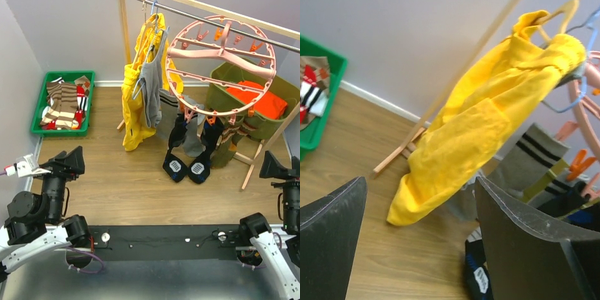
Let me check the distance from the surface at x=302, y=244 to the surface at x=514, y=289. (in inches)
About 2.7 inches
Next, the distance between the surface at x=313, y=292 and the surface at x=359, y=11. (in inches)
About 27.5 inches
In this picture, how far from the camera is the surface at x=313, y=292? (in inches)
About 3.2 inches
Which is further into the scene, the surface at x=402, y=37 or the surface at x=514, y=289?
The surface at x=402, y=37
